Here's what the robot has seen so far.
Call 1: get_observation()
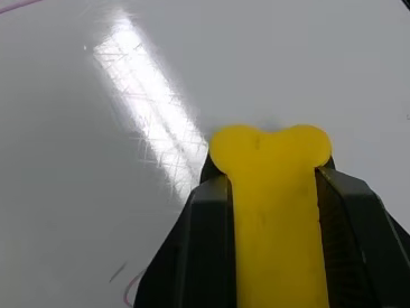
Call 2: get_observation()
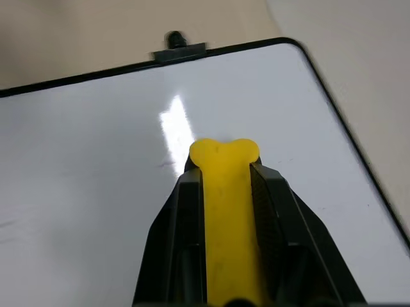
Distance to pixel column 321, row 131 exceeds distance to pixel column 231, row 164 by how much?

3.3cm

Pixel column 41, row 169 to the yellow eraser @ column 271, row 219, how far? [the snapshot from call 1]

7.1cm

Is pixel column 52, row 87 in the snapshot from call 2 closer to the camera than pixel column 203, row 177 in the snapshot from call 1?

No

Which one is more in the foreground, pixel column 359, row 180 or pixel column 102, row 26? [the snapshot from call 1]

Pixel column 359, row 180

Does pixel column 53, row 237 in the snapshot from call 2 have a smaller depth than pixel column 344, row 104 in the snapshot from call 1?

Yes

